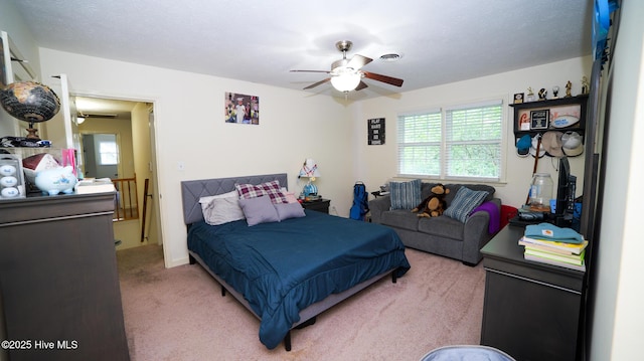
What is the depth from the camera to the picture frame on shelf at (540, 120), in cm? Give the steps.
Edges: (540, 109), (540, 129)
Real span parallel to the image plane ≈ 25.8 cm
Apparent span = 129 − 109 = 20 px
Focal length ≈ 270 px
Distance from the camera = focal length × real span ÷ apparent span = 270 × 25.8 ÷ 20 = 348.3 cm
